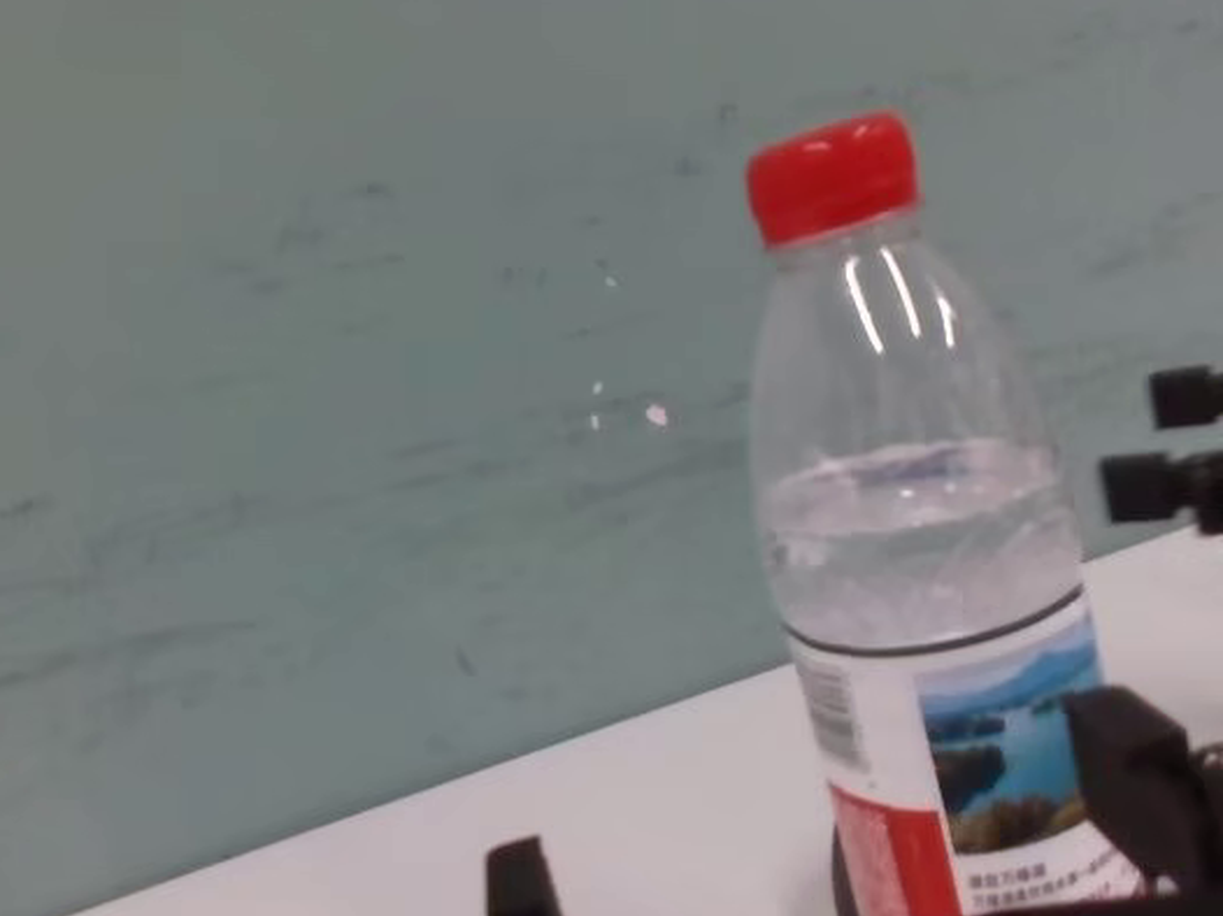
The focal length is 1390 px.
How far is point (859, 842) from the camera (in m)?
0.309
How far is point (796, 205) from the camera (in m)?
0.280
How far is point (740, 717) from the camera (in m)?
0.574
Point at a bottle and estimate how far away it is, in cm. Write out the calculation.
Location: (914, 514)
Endpoints: (763, 546), (1063, 493)
Size in the image = √((1063 − 763)² + (546 − 493)²) = 305 px
Actual size ≈ 6.0 cm
Distance from the camera = focal length × actual size / size in the image = 1390 × 6.0 / 305 = 27.3 cm
